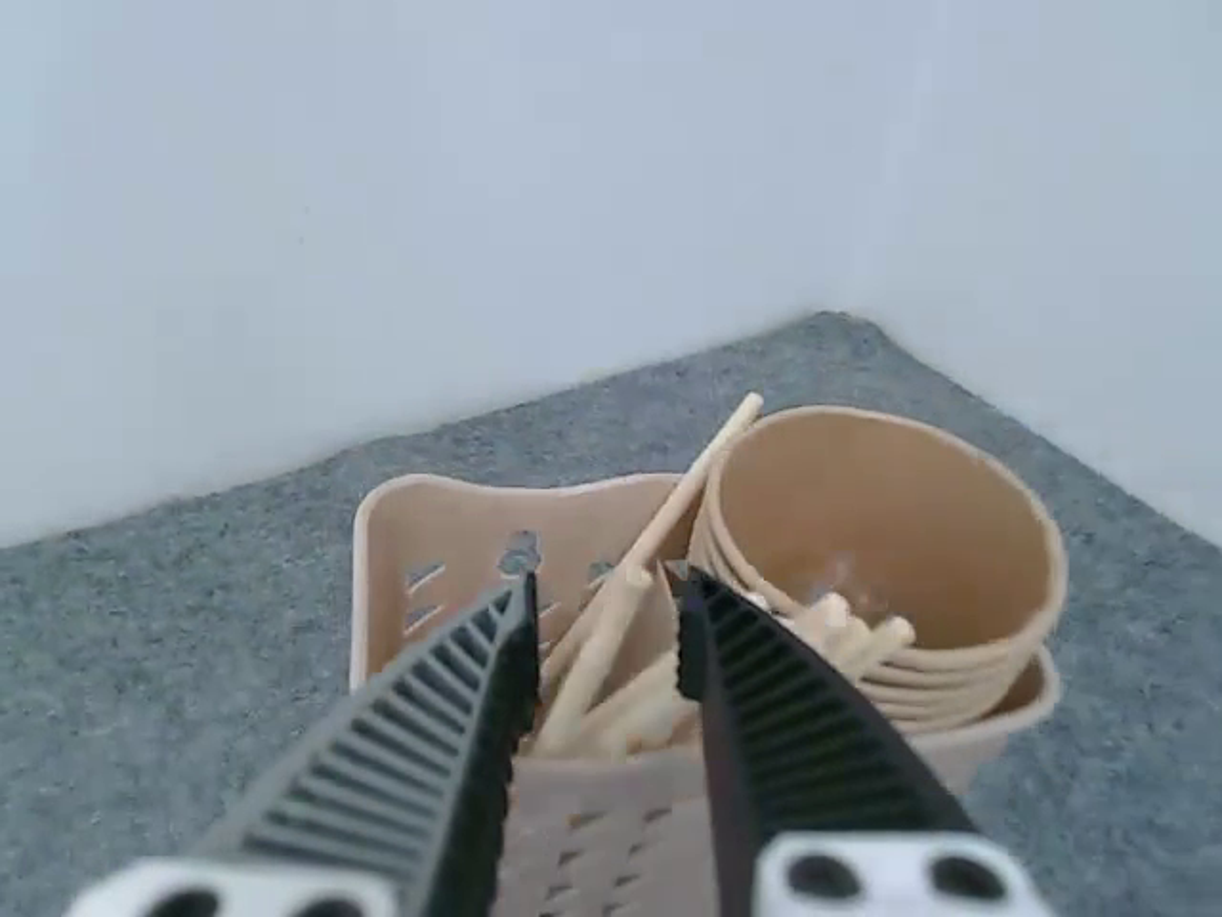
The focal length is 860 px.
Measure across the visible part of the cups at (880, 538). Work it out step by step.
Physical size ≈ 7.9 cm
Opposite edges: (746, 431), (1032, 660)
Size in pixels = √((1032 - 746)² + (660 - 431)²) = 366 px
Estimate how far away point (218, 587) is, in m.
0.370
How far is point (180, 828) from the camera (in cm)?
28.7
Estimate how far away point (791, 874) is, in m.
0.075
